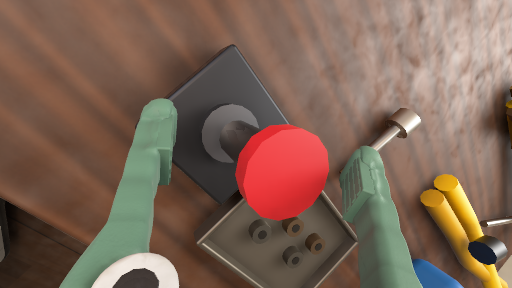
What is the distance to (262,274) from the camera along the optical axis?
0.316 metres

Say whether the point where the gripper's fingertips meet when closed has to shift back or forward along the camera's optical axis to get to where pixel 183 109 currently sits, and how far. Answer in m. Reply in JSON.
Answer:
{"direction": "forward", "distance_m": 0.056}

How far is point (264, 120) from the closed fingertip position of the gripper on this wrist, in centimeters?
9.0

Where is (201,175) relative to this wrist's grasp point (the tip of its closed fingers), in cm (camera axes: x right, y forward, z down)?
(-5.6, 7.6, 3.0)

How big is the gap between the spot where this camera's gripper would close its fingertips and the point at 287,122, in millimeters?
104

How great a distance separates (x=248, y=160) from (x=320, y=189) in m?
0.046

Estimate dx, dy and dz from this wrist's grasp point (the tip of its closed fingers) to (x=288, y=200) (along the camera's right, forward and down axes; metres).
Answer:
(0.011, -0.020, 0.029)

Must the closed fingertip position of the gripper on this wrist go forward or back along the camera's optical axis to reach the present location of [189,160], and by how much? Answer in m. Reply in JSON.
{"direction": "forward", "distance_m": 0.069}

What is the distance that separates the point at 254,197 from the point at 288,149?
0.090ft

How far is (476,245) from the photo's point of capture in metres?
0.440

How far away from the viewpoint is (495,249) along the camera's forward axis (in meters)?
0.419

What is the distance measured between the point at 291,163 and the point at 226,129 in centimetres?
7.5

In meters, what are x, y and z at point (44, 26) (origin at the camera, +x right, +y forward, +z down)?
(-0.161, 0.174, -0.090)

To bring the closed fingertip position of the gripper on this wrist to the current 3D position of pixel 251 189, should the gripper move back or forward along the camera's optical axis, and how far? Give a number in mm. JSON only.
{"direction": "back", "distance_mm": 30}

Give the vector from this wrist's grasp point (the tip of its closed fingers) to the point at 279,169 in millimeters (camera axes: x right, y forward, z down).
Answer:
(6, -27, 12)

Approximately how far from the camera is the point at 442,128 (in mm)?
403

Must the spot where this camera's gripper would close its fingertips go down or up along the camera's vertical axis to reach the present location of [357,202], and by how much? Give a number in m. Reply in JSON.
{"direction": "down", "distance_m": 0.027}

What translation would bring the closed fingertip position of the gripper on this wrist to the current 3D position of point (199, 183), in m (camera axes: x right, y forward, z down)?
(-0.058, 0.078, 0.037)

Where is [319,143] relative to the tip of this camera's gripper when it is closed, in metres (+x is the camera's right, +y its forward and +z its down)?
(0.027, -0.022, 0.000)

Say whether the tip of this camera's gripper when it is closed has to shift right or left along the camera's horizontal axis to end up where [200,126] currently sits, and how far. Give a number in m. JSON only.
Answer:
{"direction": "left", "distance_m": 0.053}
